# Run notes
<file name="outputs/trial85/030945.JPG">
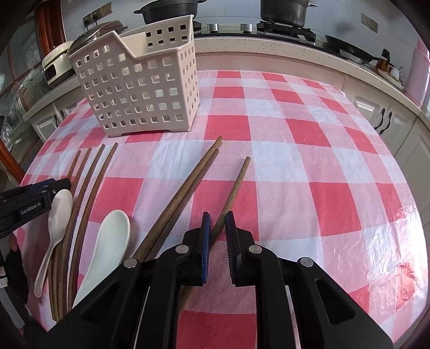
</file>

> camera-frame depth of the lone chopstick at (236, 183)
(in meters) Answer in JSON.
{"result_m": 0.154}
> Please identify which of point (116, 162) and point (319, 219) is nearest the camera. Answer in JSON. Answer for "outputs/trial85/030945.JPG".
{"result": "point (319, 219)"}
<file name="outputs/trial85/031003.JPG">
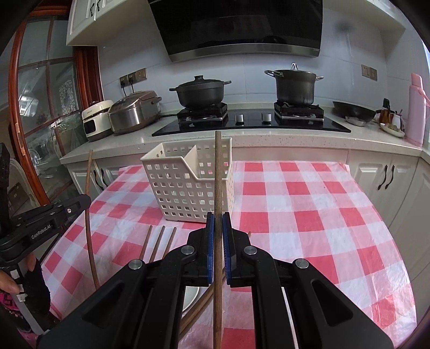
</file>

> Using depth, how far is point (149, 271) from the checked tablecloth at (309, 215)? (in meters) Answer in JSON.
{"result_m": 0.326}
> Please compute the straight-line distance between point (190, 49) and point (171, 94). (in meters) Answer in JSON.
{"result_m": 0.358}
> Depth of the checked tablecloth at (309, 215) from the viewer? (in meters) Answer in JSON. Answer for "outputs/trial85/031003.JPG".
{"result_m": 0.300}
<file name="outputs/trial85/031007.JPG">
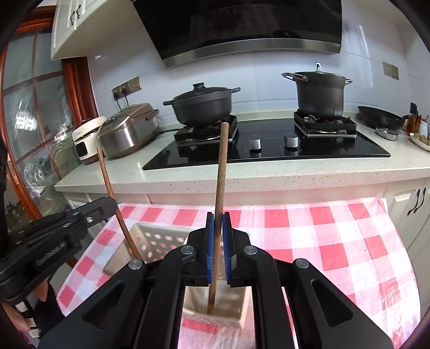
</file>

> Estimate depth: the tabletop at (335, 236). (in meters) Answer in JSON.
{"result_m": 0.264}
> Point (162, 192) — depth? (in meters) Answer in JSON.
{"result_m": 0.425}
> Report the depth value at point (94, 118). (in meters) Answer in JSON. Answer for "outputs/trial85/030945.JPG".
{"result_m": 0.274}
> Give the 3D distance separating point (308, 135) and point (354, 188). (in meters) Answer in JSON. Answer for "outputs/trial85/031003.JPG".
{"result_m": 0.214}
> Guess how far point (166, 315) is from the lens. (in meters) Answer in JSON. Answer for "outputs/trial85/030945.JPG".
{"result_m": 0.040}
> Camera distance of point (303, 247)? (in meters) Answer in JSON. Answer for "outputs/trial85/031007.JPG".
{"result_m": 0.269}
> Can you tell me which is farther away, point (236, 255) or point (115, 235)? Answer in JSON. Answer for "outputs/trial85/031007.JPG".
{"result": "point (115, 235)"}
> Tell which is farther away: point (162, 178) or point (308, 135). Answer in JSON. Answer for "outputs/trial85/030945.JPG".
{"result": "point (308, 135)"}
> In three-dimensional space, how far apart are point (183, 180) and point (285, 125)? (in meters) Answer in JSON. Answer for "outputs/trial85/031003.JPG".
{"result_m": 0.463}
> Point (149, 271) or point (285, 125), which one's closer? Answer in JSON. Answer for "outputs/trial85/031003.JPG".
{"result": "point (149, 271)"}
